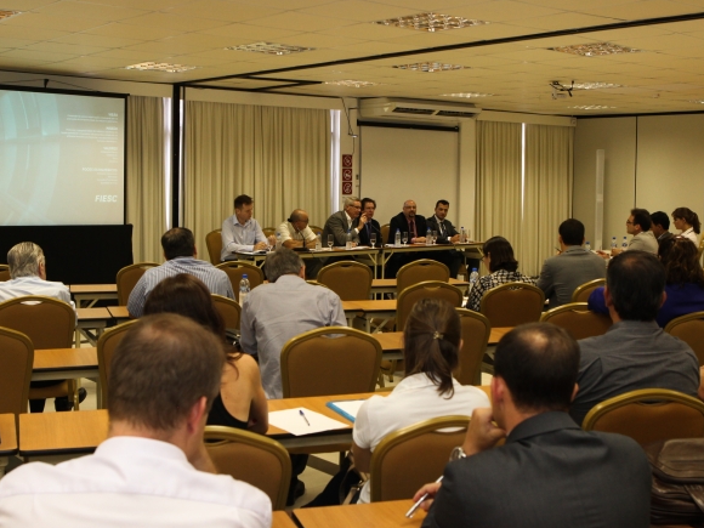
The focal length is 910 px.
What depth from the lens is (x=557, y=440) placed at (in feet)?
6.58

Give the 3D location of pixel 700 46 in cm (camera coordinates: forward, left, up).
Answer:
(827, -318, 198)

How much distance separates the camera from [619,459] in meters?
1.99

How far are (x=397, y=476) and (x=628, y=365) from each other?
1090mm

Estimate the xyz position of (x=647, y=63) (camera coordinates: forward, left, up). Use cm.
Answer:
(953, -310, 210)

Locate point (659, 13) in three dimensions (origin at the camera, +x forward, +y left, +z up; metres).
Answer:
(6.82, -2.31, 1.88)

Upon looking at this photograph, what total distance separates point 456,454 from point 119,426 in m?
1.09

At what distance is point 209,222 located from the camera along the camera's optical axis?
42.6 feet

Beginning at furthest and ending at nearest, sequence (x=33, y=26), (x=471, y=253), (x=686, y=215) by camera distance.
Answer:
(x=471, y=253) > (x=686, y=215) > (x=33, y=26)

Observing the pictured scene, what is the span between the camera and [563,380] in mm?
2104

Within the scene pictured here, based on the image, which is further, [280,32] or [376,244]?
[376,244]

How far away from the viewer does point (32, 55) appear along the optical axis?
31.5 feet

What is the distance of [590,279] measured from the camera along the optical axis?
6701 mm

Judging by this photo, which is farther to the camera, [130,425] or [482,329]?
[482,329]

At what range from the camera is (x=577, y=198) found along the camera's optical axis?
17633 mm

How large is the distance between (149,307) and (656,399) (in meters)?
1.83

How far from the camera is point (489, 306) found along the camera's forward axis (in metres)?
6.30

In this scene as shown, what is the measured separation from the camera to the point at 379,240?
12.0m

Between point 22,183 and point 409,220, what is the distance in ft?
16.9

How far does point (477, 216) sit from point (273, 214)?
4289 millimetres

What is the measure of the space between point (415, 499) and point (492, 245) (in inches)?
175

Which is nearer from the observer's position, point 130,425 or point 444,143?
point 130,425

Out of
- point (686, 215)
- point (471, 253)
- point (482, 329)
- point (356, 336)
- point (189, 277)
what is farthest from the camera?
point (471, 253)
